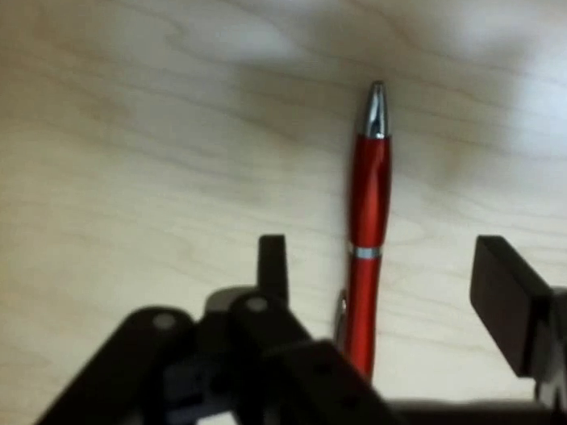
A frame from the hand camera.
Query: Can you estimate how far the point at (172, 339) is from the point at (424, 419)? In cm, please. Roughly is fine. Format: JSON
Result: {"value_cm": 5}
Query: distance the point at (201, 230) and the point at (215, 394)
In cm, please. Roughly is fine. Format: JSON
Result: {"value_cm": 10}
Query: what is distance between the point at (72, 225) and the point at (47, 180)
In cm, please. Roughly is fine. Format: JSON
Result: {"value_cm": 2}
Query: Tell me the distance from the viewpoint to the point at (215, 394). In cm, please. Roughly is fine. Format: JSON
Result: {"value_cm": 12}
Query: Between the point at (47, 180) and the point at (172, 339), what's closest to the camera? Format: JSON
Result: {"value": "point at (172, 339)"}
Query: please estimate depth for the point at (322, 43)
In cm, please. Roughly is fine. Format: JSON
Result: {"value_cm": 18}
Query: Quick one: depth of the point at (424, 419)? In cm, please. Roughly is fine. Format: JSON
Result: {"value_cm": 9}
